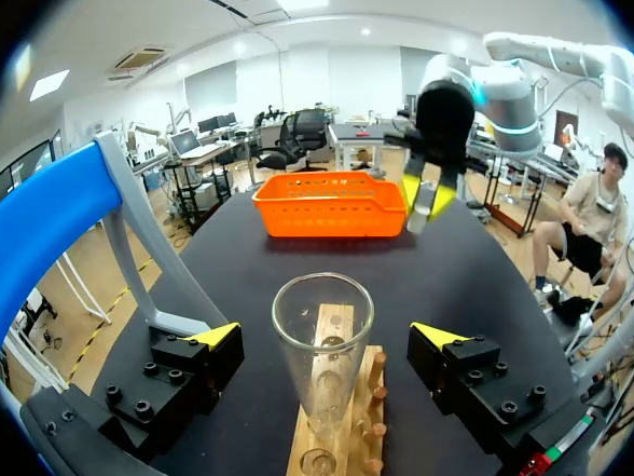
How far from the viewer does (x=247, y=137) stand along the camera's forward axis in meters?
2.15

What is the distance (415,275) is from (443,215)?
0.810 feet

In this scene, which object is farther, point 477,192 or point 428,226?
point 477,192

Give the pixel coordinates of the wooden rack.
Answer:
(356, 464)

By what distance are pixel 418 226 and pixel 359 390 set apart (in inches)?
6.83

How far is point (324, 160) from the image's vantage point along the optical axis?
375.9 cm

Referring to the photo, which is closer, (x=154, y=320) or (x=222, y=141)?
(x=154, y=320)

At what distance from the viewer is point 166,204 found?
9.611 ft

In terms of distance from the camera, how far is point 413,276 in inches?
13.20

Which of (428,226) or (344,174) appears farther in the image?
(344,174)

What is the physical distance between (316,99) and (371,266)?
5007mm

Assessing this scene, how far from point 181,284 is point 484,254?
49.2cm

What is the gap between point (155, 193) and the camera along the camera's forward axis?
3.50 m

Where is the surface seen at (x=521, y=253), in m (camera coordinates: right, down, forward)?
(1.805, 0.122, 1.422)

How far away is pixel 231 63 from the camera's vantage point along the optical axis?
4031mm

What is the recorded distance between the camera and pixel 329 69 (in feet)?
12.97

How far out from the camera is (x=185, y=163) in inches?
62.07

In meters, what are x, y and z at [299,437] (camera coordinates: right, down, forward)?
(-0.018, 0.179, 0.147)
